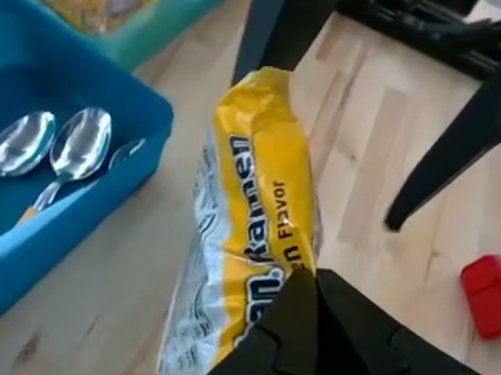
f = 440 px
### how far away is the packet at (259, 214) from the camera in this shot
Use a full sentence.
Looking through the camera, the packet at (259, 214) is about 4.3 inches away.

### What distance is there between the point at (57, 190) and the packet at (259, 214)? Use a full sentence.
The point at (57, 190) and the packet at (259, 214) sit about 10.9 inches from each other.

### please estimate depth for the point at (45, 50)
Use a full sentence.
The photo places the point at (45, 50) at a depth of 15.0 inches.

